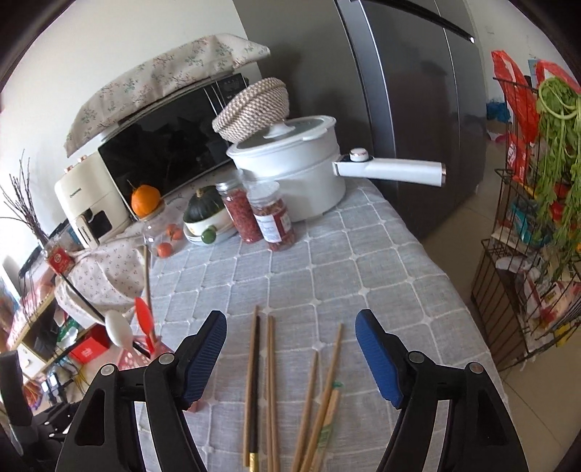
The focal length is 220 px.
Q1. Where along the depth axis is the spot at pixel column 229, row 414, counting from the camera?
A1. 22.0 centimeters.

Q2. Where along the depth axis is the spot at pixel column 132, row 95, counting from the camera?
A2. 33.8 centimeters.

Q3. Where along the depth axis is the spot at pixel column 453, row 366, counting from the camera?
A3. 18.2 centimeters.

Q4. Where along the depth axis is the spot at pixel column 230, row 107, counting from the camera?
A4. 33.4 centimeters.

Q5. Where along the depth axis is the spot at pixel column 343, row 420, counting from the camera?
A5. 18.7 centimeters.

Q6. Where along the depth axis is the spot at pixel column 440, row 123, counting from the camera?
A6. 46.6 centimeters.

